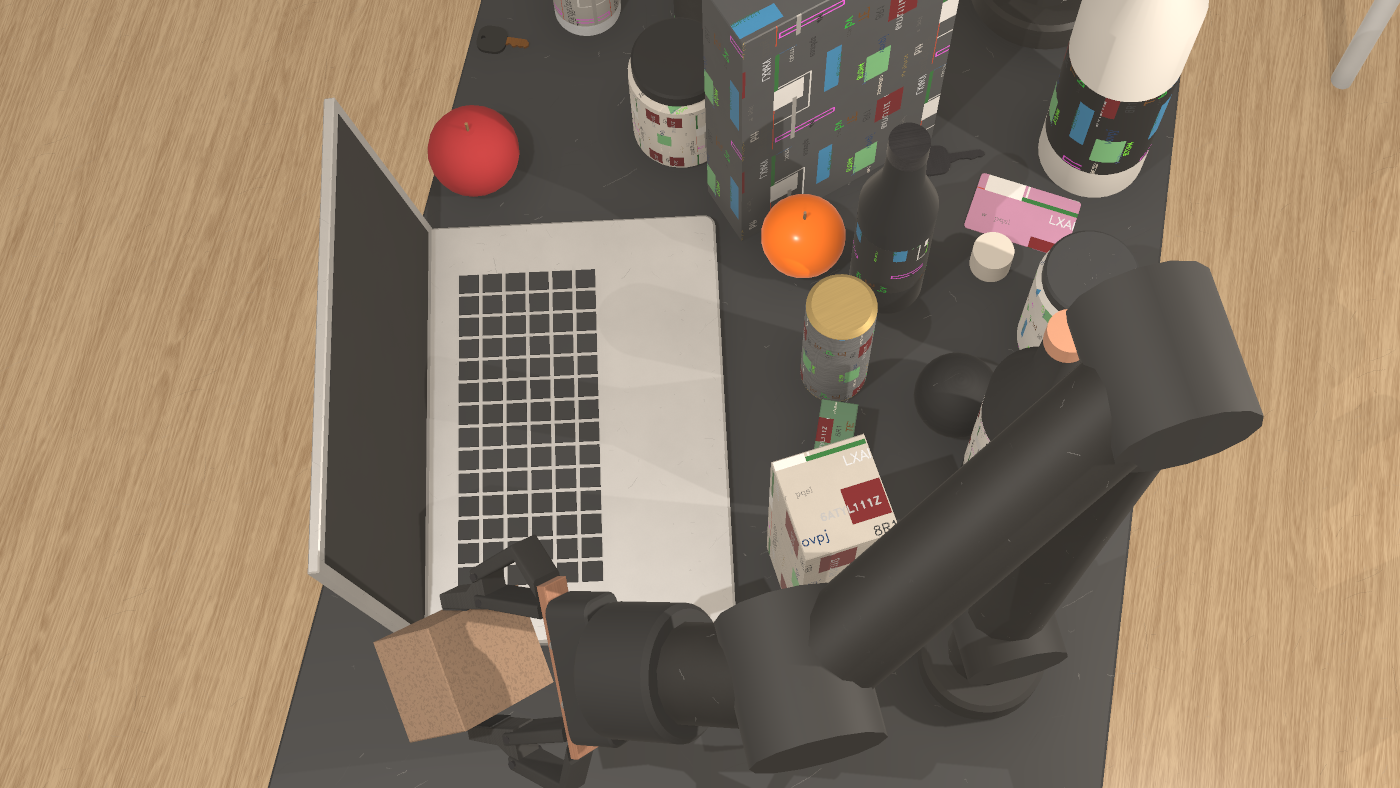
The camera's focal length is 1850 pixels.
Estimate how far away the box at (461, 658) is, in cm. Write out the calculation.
Actual span ≈ 6.5 cm
Endpoints: (444, 610), (484, 719)
Span in the image = √((484 - 444)² + (719 - 610)²) = 116 px
Distance from the camera = focal length · actual span / span in the image = 1850 · 6.5 / 116 = 103.7 cm
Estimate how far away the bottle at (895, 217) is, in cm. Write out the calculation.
Actual span ≈ 5.9 cm
Endpoints: (857, 212), (935, 223)
Span in the image = √((935 - 857)² + (223 - 212)²) = 79 px
Distance from the camera = focal length · actual span / span in the image = 1850 · 5.9 / 79 = 138.2 cm
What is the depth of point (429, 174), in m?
2.443
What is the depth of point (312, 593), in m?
2.237
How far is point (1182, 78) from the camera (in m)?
2.474
